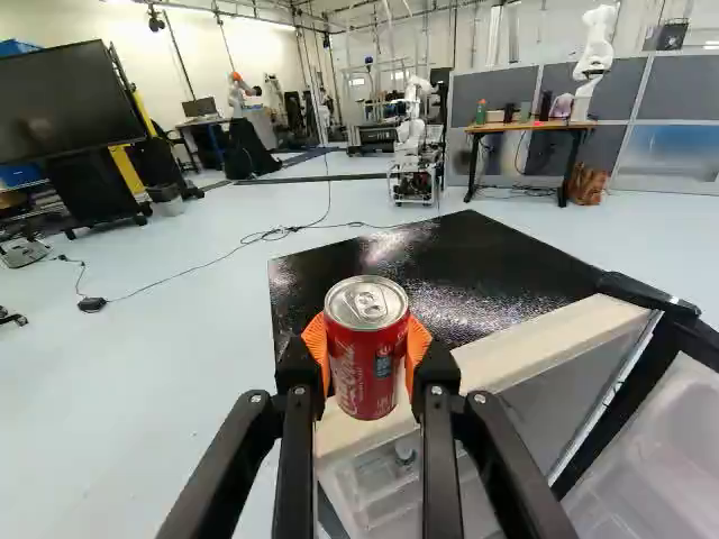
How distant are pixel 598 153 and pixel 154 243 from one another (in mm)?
4724

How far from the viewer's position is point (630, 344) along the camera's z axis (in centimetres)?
35.1

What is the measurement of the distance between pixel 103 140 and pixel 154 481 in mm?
3443

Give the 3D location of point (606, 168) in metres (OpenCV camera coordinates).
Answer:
(2.446, -1.189, 2.782)

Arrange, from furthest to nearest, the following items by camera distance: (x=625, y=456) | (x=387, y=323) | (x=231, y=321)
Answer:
(x=231, y=321) → (x=625, y=456) → (x=387, y=323)

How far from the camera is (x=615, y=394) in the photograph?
399 mm

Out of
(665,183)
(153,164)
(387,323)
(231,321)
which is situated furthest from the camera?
(153,164)

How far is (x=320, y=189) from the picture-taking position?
12.921ft

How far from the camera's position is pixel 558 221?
235.8cm

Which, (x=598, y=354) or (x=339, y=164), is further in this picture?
(x=339, y=164)

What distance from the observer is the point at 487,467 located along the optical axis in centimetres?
11.0

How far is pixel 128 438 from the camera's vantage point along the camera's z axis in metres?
1.046

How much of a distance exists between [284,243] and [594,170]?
2.950 meters

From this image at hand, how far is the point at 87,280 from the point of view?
88.02 inches

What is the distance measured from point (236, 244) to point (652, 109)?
4.106m

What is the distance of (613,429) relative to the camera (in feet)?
1.340

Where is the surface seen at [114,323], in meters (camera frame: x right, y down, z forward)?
(-1.670, 0.270, 1.693)

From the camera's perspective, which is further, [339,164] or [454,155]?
[339,164]

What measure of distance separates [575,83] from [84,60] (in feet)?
15.153

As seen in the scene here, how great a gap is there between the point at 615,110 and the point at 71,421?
14.816 feet

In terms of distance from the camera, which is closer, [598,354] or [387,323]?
[387,323]

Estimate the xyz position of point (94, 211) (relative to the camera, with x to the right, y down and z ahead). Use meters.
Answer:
(-3.374, -0.856, 3.157)

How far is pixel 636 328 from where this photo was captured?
0.326m
